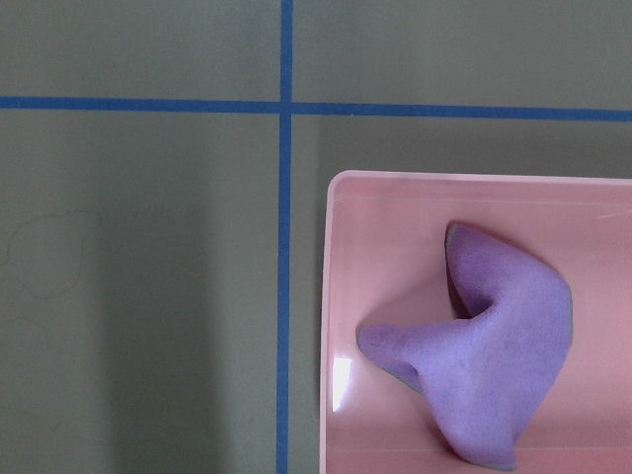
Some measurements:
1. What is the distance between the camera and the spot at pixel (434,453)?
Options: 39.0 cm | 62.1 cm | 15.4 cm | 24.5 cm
39.0 cm
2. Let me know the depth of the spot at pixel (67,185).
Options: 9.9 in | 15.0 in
15.0 in
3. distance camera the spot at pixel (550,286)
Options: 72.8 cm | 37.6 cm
37.6 cm
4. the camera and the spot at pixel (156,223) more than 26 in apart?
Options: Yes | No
No
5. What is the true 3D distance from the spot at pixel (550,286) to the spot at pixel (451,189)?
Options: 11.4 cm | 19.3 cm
11.4 cm
